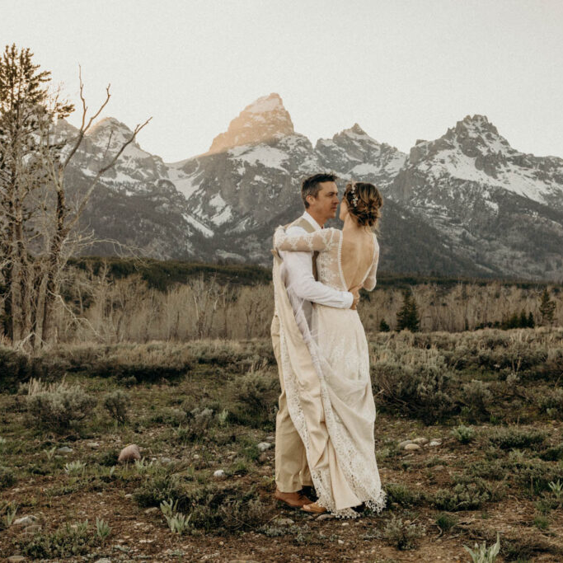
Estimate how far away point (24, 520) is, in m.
3.695
